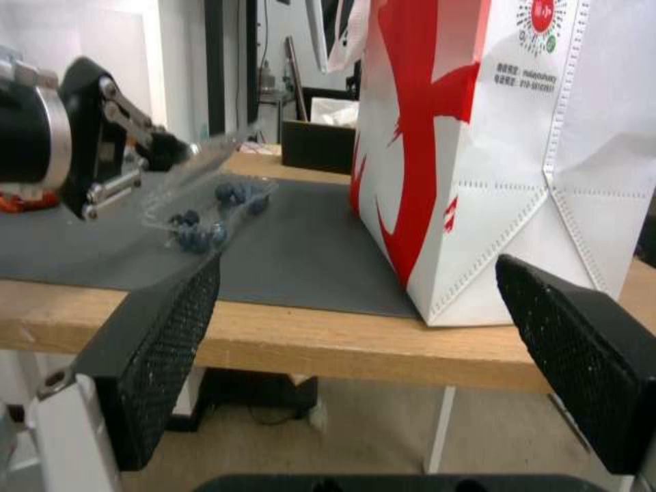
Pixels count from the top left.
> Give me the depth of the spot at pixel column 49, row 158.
0.238 meters
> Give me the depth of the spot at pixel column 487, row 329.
0.290 meters
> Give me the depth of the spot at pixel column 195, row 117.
1.039 meters
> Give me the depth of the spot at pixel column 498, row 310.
0.289 meters
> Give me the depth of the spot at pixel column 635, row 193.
0.278 meters
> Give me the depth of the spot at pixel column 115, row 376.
0.064 meters
